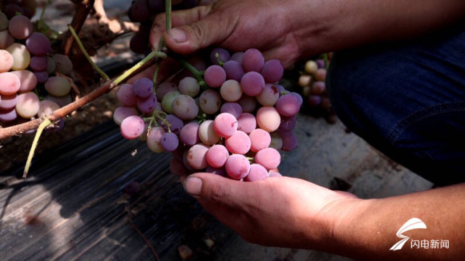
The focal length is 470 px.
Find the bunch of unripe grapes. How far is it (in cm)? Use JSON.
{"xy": [215, 116], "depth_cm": 47.0}
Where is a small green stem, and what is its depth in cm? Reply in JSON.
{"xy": [35, 145], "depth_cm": 41.5}
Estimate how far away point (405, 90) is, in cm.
55.5
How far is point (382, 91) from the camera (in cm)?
57.5
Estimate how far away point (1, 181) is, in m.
0.60
